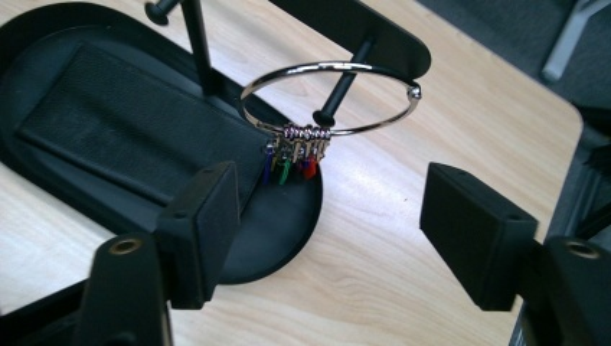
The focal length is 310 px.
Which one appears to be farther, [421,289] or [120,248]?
[421,289]

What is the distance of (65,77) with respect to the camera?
0.271 meters

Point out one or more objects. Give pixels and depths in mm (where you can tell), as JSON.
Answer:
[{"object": "dark oval tray", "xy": [45, 43], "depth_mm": 276}, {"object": "key ring", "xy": [332, 97]}]

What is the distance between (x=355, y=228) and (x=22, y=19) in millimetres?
331

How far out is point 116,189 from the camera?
265 millimetres

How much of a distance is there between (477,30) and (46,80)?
4.679ft

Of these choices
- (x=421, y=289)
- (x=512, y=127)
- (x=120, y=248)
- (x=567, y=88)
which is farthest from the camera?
(x=567, y=88)

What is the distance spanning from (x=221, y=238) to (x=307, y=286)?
0.214 metres

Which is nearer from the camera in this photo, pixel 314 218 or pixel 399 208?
pixel 314 218

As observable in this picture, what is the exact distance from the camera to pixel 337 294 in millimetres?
284

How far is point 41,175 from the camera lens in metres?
0.255

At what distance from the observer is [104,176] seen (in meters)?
0.254

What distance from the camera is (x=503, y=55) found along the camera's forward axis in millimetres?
1246

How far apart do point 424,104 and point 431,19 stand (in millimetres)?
108

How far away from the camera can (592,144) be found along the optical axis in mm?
1167

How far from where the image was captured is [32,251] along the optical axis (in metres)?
0.247

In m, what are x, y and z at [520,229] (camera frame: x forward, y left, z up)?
(0.068, -0.047, -0.012)

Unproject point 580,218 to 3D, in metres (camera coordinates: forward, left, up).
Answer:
(1.103, -0.976, -0.162)
